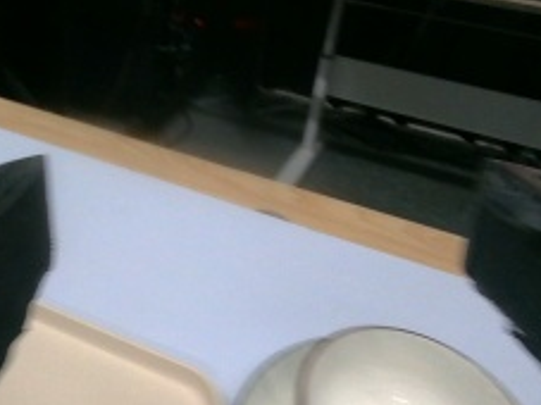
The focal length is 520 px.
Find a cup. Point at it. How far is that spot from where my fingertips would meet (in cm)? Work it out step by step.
Where the fingertips would meet: pixel (247, 191), depth ≈ 11.2 cm
Cup: pixel (403, 387), depth ≈ 28.7 cm
Forward = object depth − fingertip depth = 28.7 − 11.2 = 17.5 cm
Right of the fingertips ≈ 10.1 cm
Down from the fingertips ≈ 11.9 cm
Straight-line distance = √(forward² + right² + down²) = √(17.5² + 10.1² + 11.9²) = 23.4 cm
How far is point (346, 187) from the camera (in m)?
1.768
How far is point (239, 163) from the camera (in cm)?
184.9
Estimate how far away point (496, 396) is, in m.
0.269
